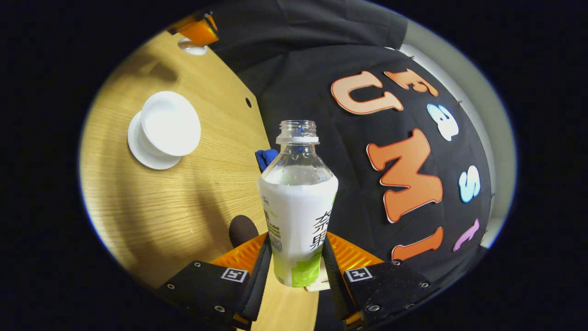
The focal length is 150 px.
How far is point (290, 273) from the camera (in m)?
0.11
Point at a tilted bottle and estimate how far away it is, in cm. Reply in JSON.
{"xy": [297, 202], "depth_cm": 8.4}
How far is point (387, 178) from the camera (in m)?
0.46
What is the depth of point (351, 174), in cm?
49.7
